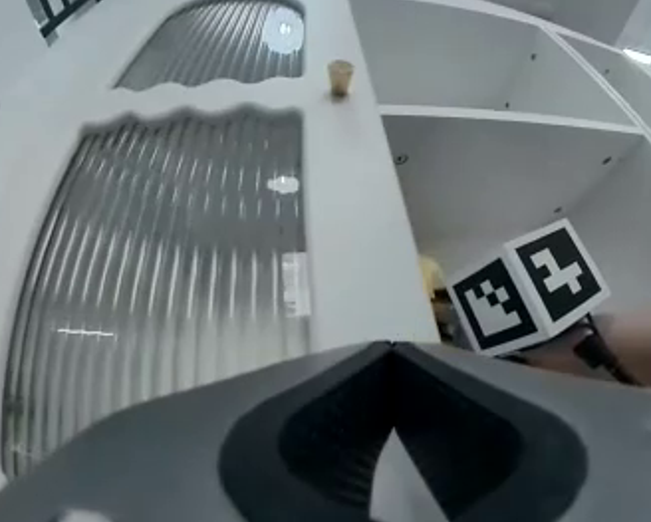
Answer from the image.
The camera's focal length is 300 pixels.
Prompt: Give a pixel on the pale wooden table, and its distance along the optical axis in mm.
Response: No pale wooden table in this image.

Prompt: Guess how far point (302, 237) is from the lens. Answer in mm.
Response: 163 mm.

